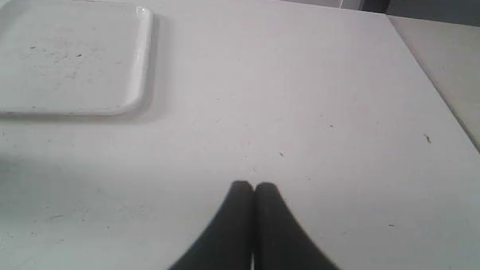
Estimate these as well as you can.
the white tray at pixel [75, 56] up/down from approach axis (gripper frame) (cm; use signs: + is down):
3.6
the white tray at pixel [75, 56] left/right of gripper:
left
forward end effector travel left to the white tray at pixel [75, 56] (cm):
36.7
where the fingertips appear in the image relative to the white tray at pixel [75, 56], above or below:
below
